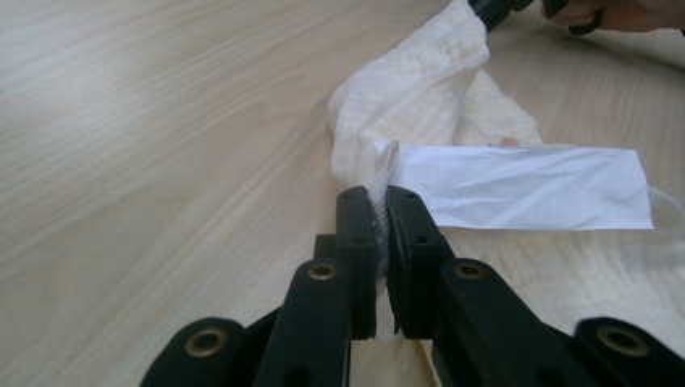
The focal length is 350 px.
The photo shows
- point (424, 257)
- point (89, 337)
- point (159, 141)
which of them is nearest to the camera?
point (424, 257)

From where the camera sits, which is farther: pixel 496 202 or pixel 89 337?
pixel 496 202

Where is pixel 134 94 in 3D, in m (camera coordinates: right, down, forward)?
(-0.114, -0.055, 0.191)

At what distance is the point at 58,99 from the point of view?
179 mm

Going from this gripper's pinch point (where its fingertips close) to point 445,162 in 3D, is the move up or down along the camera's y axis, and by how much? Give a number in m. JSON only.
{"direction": "up", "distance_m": 0.022}

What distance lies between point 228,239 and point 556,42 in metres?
0.337

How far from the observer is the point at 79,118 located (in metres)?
0.174

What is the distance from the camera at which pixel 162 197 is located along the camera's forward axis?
0.157 metres

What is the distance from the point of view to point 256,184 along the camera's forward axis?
17.0 centimetres

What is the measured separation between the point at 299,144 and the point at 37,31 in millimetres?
172

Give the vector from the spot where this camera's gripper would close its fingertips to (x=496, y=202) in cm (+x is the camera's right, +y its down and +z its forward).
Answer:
(5.8, -0.4, 4.0)

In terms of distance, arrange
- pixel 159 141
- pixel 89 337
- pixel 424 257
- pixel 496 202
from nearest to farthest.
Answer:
pixel 424 257 < pixel 89 337 < pixel 496 202 < pixel 159 141

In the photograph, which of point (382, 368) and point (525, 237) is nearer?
point (382, 368)

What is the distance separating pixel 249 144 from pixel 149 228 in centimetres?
6.4

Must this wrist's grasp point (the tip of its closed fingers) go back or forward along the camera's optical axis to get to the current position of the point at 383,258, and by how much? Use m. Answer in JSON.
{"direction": "back", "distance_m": 0.022}

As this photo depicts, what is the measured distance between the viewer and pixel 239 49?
0.756 ft

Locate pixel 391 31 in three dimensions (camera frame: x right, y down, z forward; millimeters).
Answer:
(39, -129, 277)

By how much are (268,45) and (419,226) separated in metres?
0.200

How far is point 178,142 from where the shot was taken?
0.177m

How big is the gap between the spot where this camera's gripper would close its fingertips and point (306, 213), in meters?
0.059

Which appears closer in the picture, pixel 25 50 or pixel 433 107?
pixel 433 107

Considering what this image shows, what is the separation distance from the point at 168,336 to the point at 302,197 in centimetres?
8.0

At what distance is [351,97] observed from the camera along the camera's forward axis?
0.177m

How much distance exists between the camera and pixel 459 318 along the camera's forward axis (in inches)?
2.39

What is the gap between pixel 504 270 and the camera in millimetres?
167

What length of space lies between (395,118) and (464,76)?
49 millimetres

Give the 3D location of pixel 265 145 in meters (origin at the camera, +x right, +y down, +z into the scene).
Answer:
(-0.041, -0.025, 0.186)
